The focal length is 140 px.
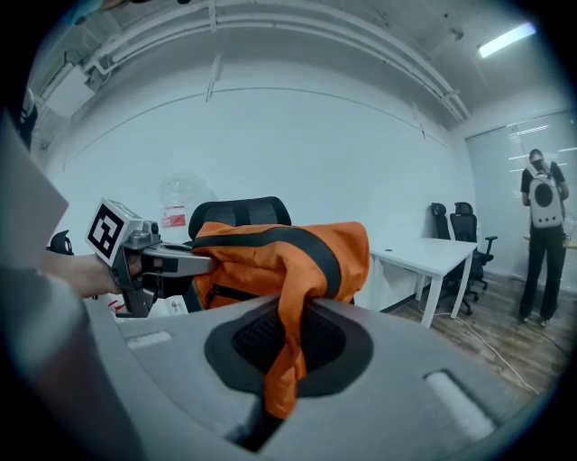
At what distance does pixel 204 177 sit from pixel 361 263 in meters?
1.01

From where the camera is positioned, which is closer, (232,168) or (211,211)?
(211,211)

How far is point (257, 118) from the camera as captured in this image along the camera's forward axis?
2.766 ft

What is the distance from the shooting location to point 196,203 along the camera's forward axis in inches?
25.03

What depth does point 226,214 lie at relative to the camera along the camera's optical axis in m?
0.50

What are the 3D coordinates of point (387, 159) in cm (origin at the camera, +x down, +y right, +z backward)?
(-64.8, 93.0, -108.8)

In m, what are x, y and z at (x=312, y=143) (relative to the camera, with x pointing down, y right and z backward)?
(-0.629, 0.160, -0.935)

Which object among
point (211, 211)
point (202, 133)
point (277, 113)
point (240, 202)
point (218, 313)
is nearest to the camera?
point (218, 313)

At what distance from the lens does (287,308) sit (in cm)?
8.7

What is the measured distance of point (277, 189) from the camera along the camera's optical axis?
901 millimetres

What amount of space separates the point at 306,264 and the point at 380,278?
1.34 metres

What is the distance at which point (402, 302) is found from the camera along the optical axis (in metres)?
1.25

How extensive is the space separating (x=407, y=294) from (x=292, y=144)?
2043 mm

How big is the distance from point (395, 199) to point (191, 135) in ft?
5.94

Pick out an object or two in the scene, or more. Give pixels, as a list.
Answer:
- bag (283, 252)

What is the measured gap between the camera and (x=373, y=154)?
3.452ft

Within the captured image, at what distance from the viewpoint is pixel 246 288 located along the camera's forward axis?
0.12 metres

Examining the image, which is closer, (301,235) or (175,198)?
(301,235)
